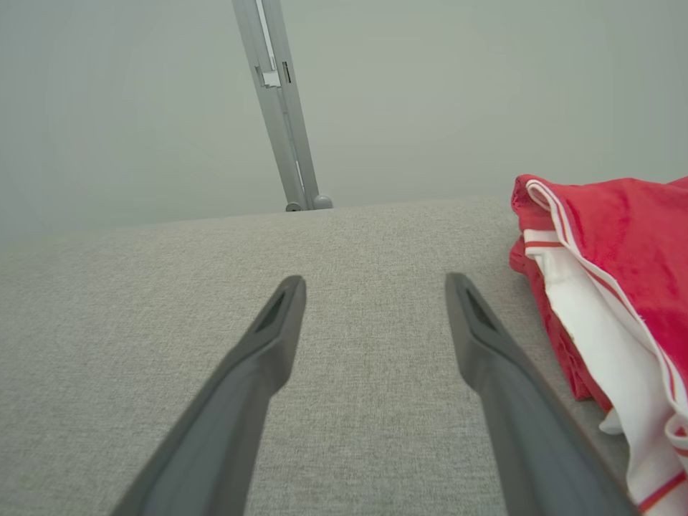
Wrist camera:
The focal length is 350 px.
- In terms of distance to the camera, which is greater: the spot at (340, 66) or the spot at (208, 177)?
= spot at (208, 177)
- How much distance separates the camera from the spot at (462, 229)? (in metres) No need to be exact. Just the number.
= 0.34
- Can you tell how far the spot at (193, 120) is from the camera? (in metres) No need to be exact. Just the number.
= 0.70
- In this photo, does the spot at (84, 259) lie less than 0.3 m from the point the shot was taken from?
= no
